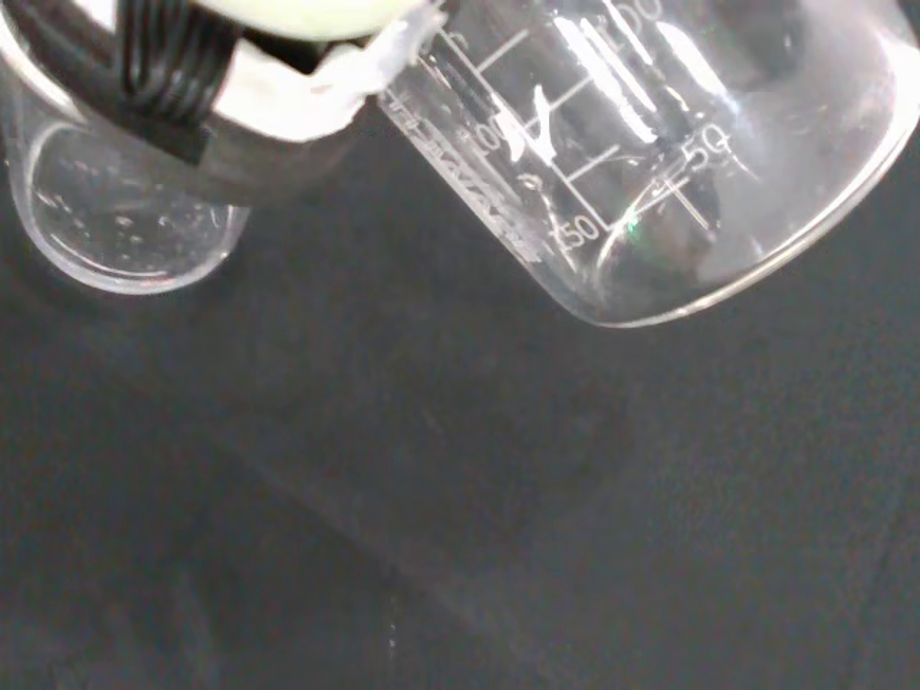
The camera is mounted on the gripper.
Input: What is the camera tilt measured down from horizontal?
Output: 61 degrees.
